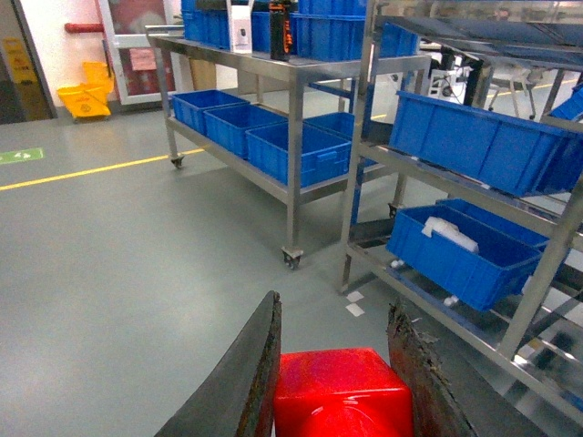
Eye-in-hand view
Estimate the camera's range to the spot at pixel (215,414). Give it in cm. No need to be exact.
Depth: 6 cm.
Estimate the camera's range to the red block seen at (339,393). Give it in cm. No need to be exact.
Depth: 8 cm.
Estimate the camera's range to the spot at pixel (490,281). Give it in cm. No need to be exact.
Depth: 111 cm.
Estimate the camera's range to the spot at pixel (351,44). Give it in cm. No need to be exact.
Depth: 142 cm.
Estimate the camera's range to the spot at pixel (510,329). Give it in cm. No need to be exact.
Depth: 97 cm.
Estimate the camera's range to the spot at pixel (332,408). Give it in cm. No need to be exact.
Depth: 8 cm.
